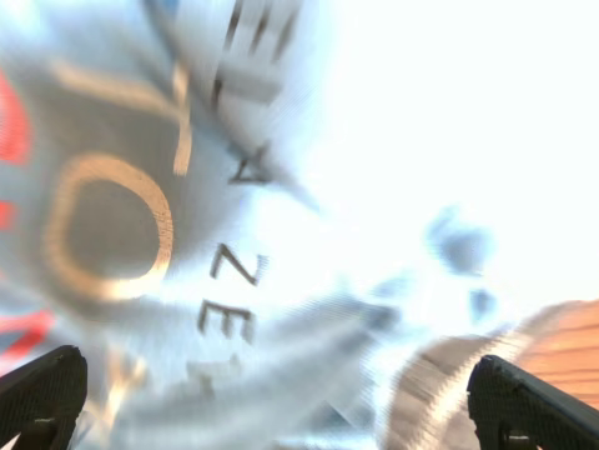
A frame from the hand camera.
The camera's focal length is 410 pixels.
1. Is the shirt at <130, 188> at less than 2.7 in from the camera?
no
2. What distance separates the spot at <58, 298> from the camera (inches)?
approx. 4.2 in
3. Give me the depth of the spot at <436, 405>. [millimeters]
approx. 178 mm
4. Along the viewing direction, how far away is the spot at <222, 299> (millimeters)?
approx. 109 mm
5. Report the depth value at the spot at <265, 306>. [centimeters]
approx. 11.3 cm
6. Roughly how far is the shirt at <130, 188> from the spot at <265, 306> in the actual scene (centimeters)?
approx. 4.7 cm
